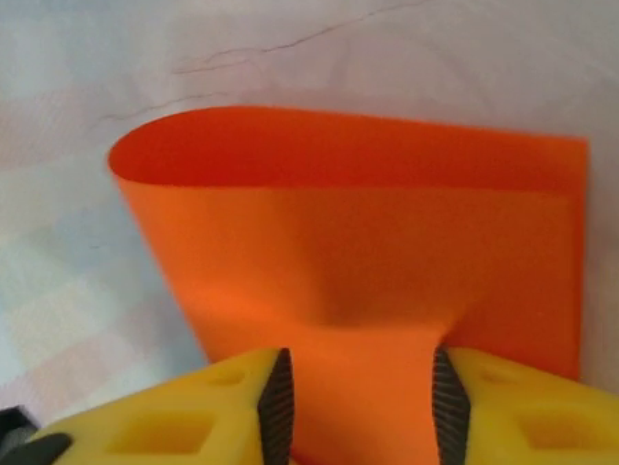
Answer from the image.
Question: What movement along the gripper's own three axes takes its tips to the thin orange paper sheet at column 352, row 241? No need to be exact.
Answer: 0.00 m left, 0.02 m up, 0.01 m forward.

